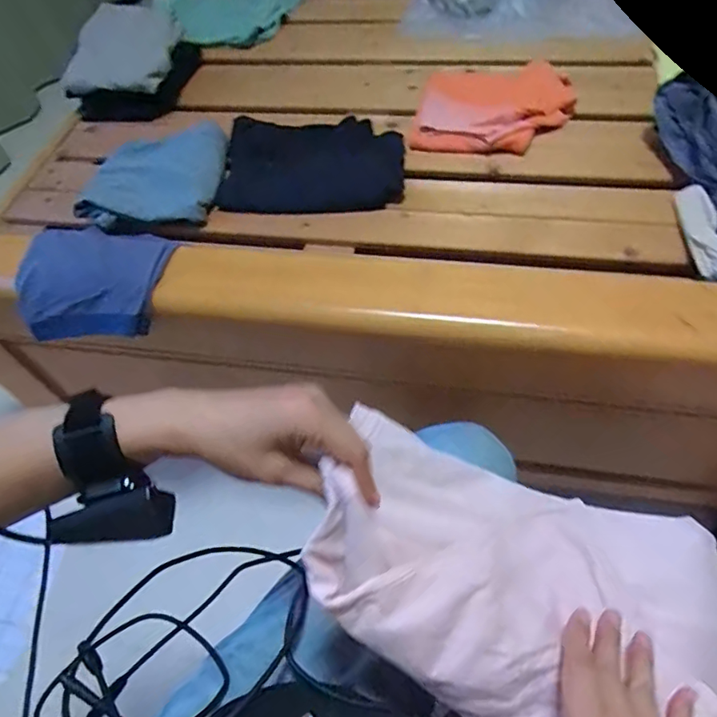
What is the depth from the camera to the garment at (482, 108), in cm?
86.8
